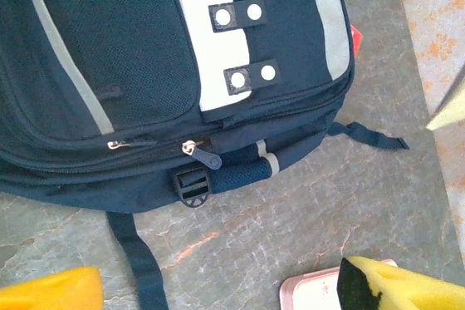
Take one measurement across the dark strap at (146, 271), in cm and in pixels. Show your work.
Physical size ≈ 2.3 cm
Edge pixels: (134, 275), (159, 267)
Apparent size = √((159 - 134)² + (275 - 267)²) = 26 px
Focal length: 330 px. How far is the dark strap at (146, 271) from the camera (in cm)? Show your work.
Distance = focal length × physical size / apparent size = 330 × 2.3 / 26 = 29.2 cm
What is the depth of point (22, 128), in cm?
21.6
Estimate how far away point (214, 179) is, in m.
0.309
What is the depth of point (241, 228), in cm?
36.5
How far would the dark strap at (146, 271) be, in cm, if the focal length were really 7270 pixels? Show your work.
Distance = focal length × physical size / apparent size = 7270 × 2.3 / 26 = 643.1 cm
